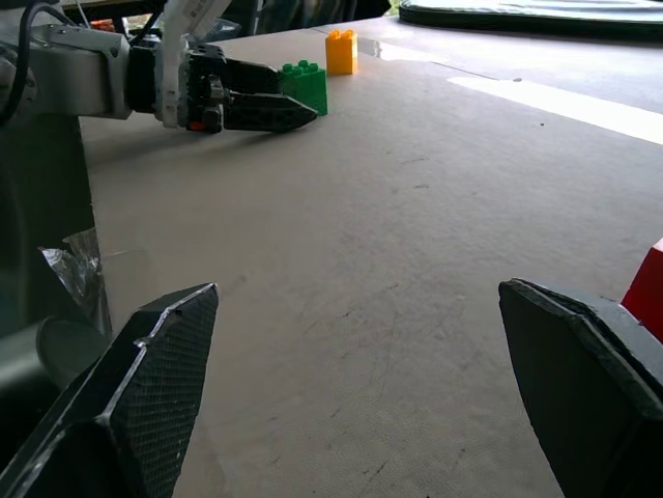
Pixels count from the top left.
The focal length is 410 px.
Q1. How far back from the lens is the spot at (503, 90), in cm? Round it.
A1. 38cm

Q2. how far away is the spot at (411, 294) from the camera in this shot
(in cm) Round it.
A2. 18cm

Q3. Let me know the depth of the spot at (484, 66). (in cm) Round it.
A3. 45cm

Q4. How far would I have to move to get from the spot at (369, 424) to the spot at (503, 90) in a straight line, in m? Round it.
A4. 0.35m

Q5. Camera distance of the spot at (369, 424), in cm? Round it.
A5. 13cm

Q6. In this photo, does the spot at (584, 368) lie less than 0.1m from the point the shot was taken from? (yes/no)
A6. yes

